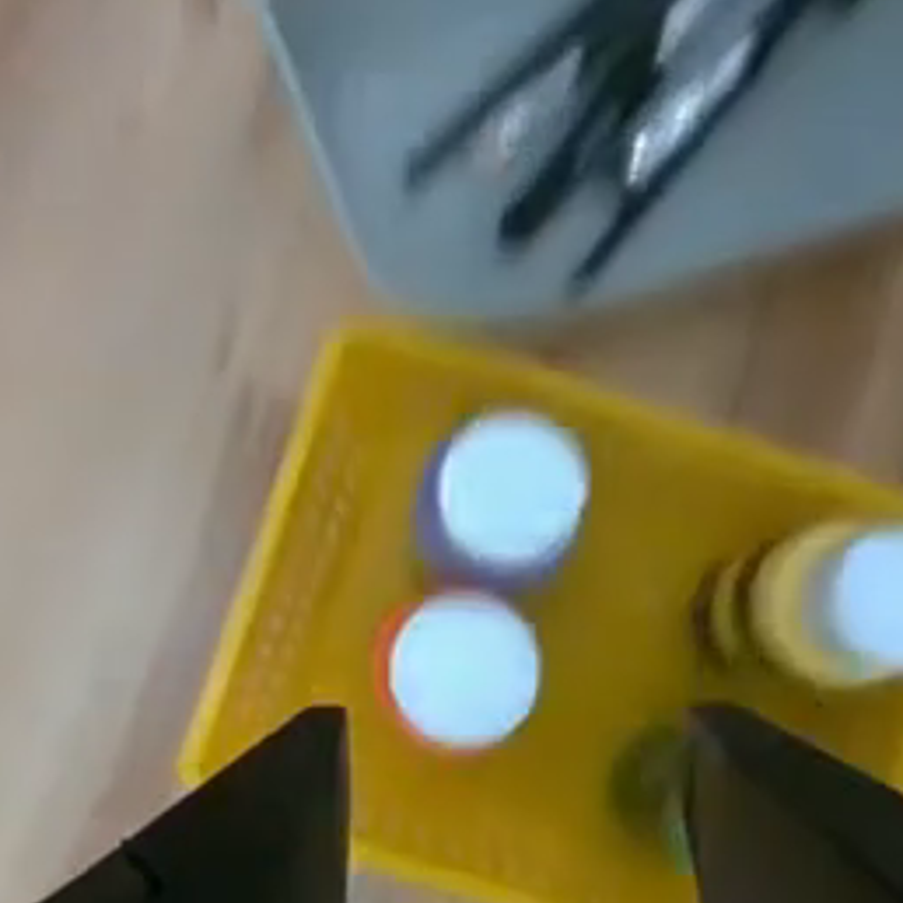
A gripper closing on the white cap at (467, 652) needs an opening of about 3 cm.
